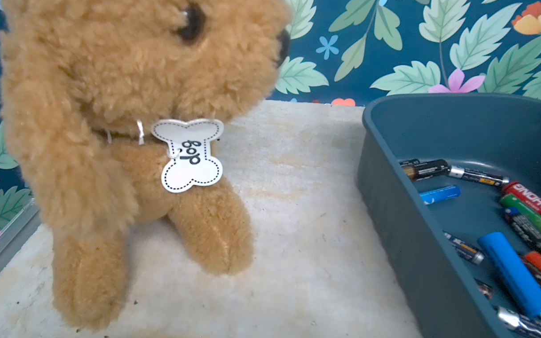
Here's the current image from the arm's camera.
Question: how far away is the surface at (233, 3) from the camera in this shot
(in centimetres) Round it. Leave out the unit.
Answer: 13

Question: depth from camera for the bare table at (282, 219)
(in centimetres) Round it. Leave out the unit.
Answer: 26

Question: Need depth of the surface at (13, 67) from the camera. (in centimetres) Round it. Leave out the unit.
Answer: 10

Question: Work out how far the bare table at (282, 219) is from the brown teddy bear at (120, 58). (in centimetres) Round it. Leave out the unit.
Answer: 18

Question: For this image, determine the depth of the brown teddy bear at (120, 58). (in centimetres) Round it. Leave out the unit.
Answer: 12

Question: At what distance from the camera does the surface at (185, 142) appear, in centimetres? Round it. Leave out the unit.
Answer: 17

